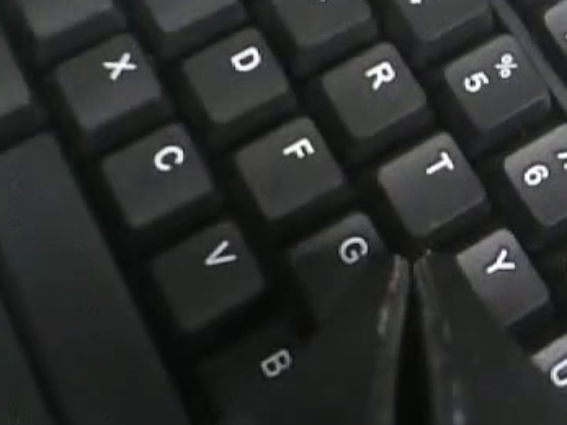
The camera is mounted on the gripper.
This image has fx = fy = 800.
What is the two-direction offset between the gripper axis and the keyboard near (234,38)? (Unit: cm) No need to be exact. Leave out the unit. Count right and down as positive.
(-3, -4)
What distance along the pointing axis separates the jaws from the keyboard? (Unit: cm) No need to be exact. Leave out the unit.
3
